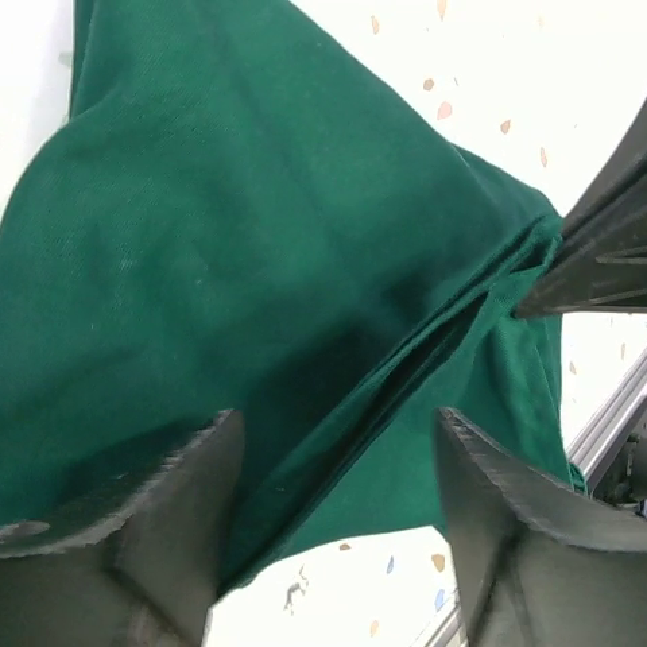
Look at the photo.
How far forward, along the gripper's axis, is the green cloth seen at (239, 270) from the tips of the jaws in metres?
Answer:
Around 0.046 m to go.
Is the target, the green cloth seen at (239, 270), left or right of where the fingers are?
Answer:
The answer is left.
